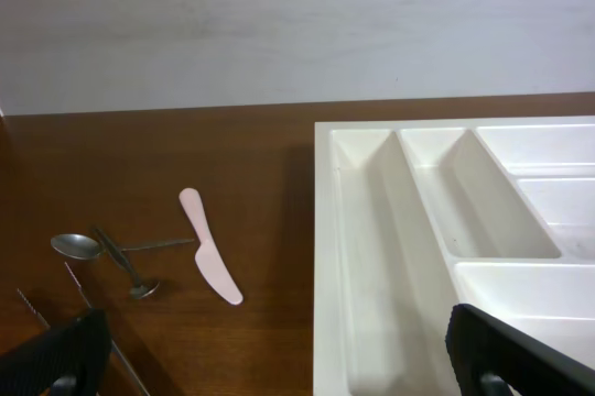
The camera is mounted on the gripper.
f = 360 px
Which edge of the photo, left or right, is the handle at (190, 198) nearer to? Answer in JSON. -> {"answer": "left"}
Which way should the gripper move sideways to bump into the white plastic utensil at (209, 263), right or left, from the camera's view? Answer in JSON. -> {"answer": "left"}
